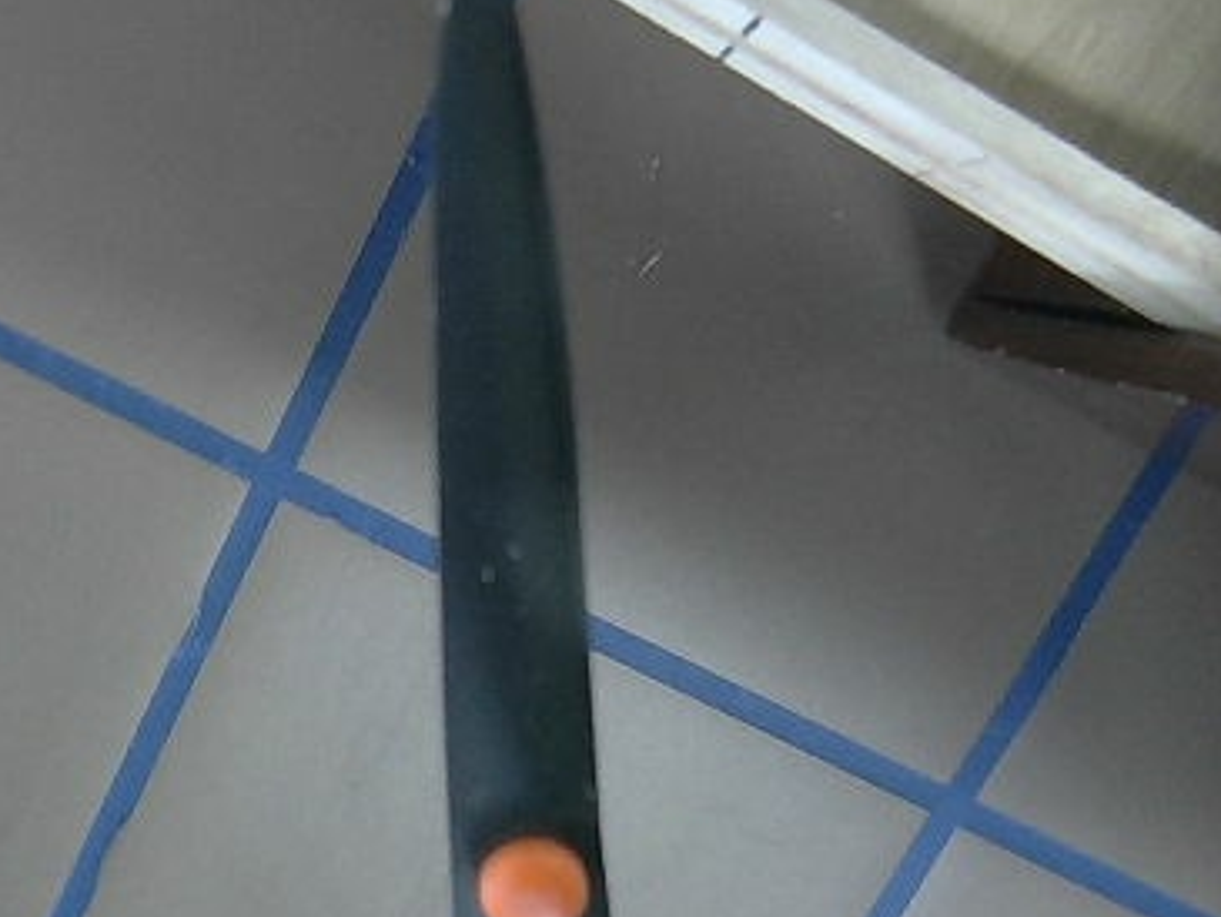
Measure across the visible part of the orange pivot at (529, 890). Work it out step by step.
Real span ≈ 1.0 cm
Endpoints: (480, 890), (590, 890)
Span in pixels = 590 - 480 = 110 px
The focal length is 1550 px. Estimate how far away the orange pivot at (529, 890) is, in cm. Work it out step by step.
Depth = focal length × real span / span in pixels = 1550 × 1.0 / 110 = 14.1 cm
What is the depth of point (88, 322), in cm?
45.6
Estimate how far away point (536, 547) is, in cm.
13.4
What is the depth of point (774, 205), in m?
0.450
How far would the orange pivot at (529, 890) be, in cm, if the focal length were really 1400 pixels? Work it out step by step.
Depth = focal length × real span / span in pixels = 1400 × 1.0 / 110 = 12.7 cm
